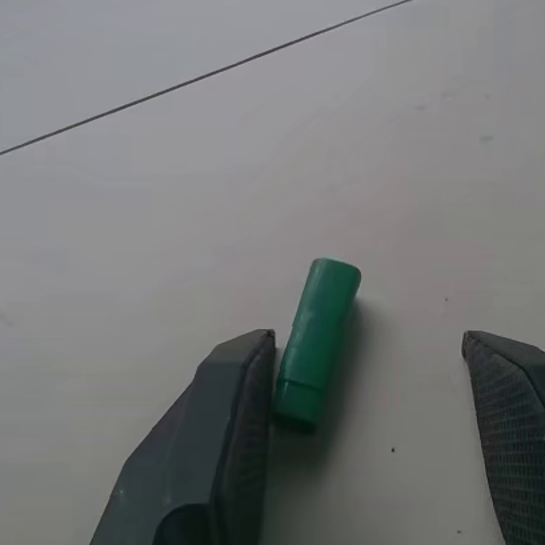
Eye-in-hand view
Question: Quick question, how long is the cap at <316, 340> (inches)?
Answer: 1.3 in end to end.

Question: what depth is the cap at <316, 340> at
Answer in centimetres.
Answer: Close to 9.8 cm.

